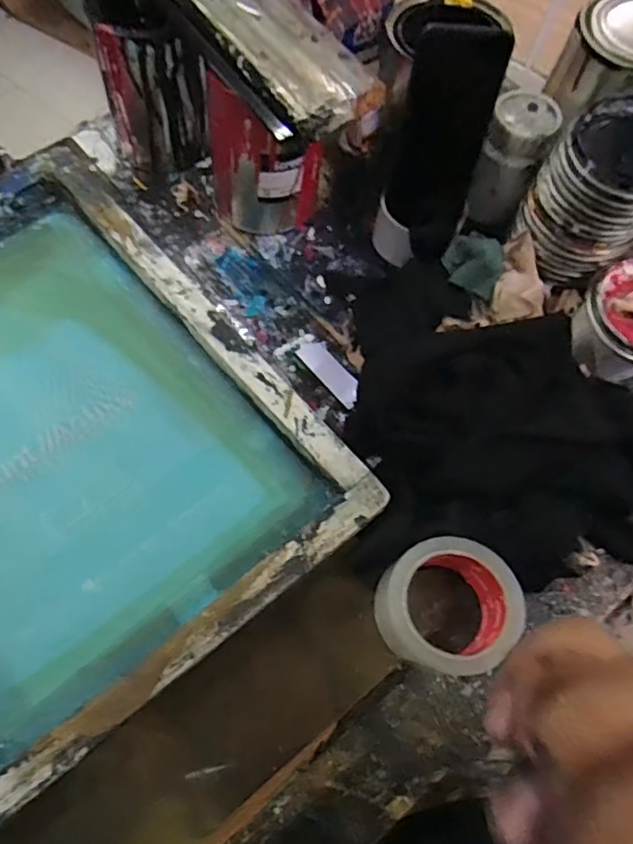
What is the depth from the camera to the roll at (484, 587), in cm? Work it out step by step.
Edge pixels: (373, 608), (527, 608)
Actual span parallel to the image plane: about 12.2 cm
Apparent span = 527 - 373 = 154 px
Focal length: about 550 px
Depth = focal length * actual span / apparent span = 550 * 12.2 / 154 = 43.6 cm
